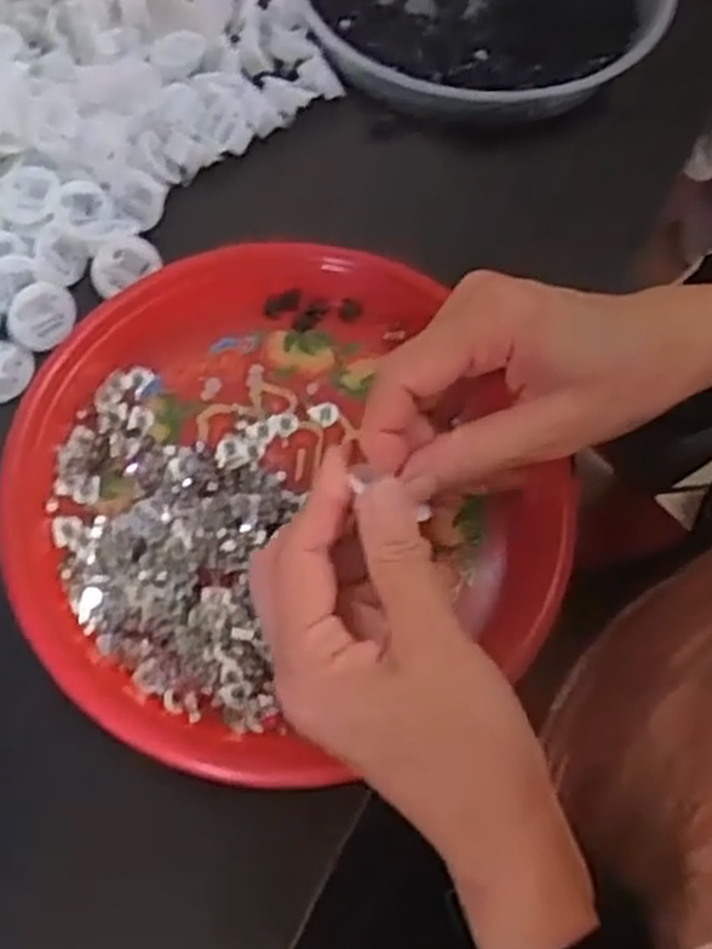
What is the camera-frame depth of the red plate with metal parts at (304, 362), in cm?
41.8
